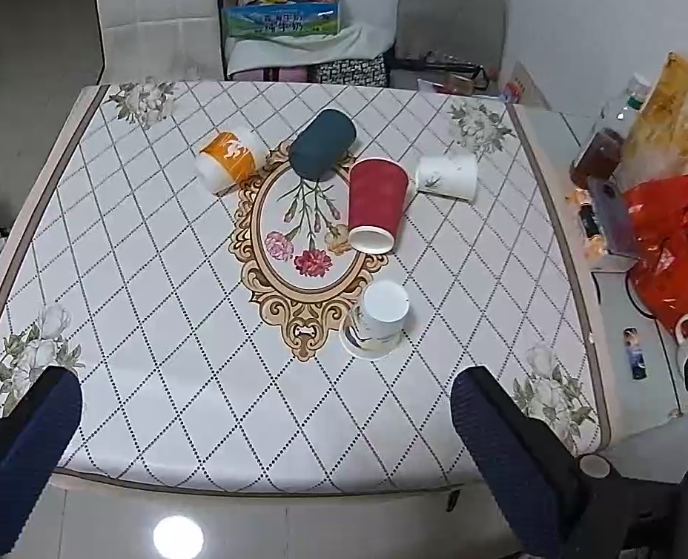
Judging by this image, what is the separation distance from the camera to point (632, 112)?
652mm

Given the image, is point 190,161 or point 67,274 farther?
point 190,161

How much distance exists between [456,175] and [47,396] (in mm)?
660

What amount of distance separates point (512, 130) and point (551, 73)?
0.54m

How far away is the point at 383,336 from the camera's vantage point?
513mm

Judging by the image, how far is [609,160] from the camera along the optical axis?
2.405 ft

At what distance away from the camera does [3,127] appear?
1661 mm

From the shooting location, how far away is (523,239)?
701 mm

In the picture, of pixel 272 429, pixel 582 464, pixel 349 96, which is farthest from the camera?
pixel 349 96

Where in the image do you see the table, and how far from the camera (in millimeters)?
(141, 399), 481 millimeters

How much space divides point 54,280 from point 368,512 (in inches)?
38.73

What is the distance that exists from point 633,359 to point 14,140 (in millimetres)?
2337

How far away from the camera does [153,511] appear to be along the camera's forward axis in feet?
3.38

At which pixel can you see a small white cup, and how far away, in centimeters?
(446, 175), 67.4 centimeters

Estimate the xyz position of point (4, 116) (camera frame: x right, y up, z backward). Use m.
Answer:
(-1.675, 0.801, -1.701)

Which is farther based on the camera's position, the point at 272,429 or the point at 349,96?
the point at 349,96

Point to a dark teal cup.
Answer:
(320,144)

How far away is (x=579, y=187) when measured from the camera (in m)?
0.79

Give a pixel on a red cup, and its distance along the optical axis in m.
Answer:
(374, 204), 0.605 m

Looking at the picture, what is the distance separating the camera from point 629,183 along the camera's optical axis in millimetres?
802

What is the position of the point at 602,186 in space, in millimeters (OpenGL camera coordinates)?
(463, 149, -702)

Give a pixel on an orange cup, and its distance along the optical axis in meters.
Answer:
[227,161], 0.613 meters

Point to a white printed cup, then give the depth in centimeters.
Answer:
[378,319], 49.0 centimeters
